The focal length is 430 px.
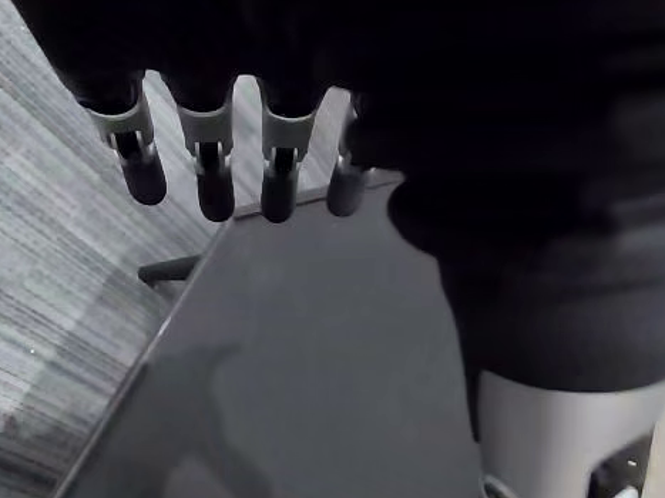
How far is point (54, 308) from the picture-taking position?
0.559 metres

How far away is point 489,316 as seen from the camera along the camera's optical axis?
2.68 inches

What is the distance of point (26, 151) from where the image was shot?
0.540m

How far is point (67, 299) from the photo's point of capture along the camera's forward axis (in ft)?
1.873

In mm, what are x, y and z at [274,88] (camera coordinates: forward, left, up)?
(103, 14, 37)

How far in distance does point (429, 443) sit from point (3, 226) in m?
0.574

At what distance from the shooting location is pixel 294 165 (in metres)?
0.157

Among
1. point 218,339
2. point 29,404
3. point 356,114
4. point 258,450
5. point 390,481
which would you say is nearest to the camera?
point 356,114

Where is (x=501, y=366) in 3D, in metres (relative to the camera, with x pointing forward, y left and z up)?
(0.071, -0.027, -0.019)

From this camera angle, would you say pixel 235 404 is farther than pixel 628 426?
Yes

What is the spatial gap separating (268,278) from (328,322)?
10.2 centimetres

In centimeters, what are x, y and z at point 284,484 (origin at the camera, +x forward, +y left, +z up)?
(23.2, 2.7, -13.1)

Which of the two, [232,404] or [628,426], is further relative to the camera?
[232,404]

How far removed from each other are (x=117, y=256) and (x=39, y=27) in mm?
616

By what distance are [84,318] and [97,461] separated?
27.0 cm

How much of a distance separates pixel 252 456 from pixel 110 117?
0.708 feet

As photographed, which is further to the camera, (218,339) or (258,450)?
(218,339)

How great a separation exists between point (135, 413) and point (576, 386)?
1.335 feet

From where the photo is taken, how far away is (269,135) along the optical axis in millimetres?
146

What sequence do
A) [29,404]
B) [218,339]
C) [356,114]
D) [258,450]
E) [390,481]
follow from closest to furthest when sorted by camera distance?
1. [356,114]
2. [390,481]
3. [258,450]
4. [218,339]
5. [29,404]

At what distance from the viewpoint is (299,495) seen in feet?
0.727

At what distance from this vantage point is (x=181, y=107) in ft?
0.430

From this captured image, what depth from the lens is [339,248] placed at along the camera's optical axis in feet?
1.116
